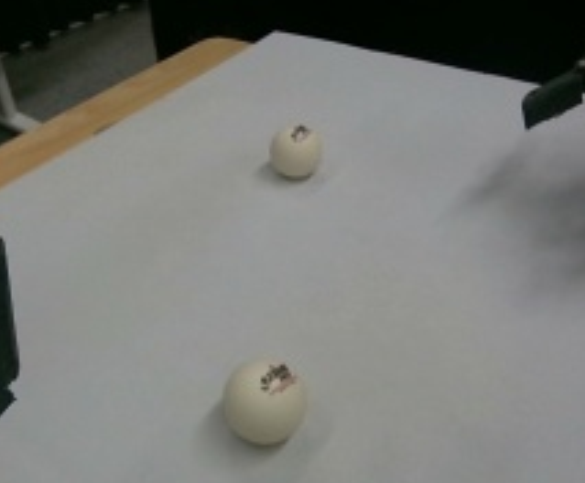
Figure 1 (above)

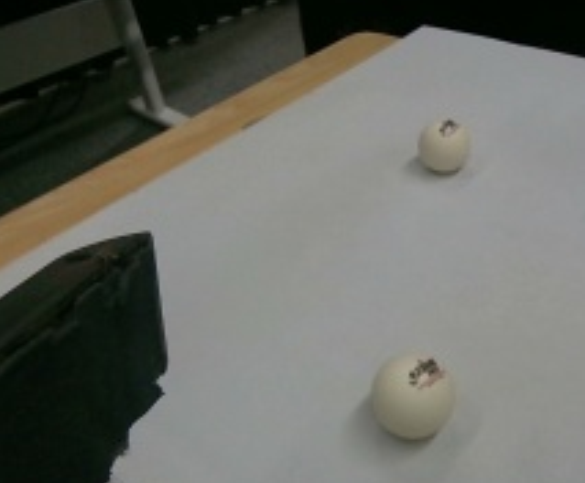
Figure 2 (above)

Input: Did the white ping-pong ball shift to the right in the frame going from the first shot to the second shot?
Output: Yes
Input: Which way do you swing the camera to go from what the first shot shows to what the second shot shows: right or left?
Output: Left
